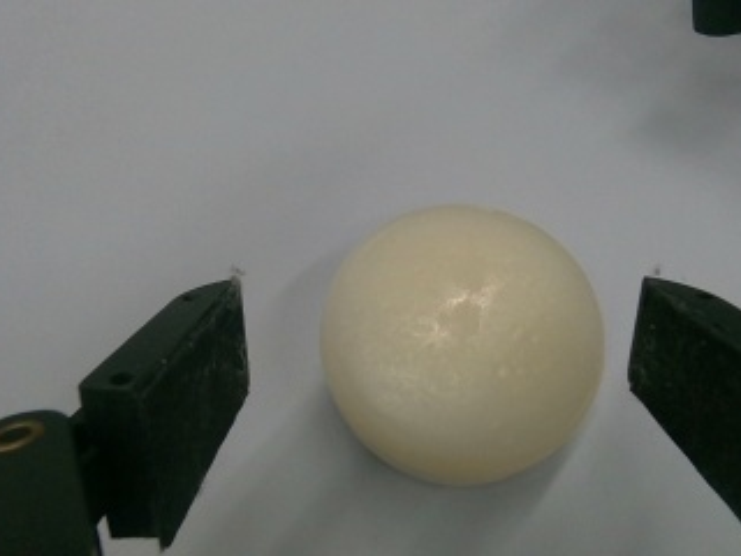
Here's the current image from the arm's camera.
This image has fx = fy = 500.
Compute the depth of the ball in camera coordinates. Answer in a sentence.
I'd say 10.8 cm.
What's the grasp width for the ball? Tell me briefly.
Around 6.5 cm across.
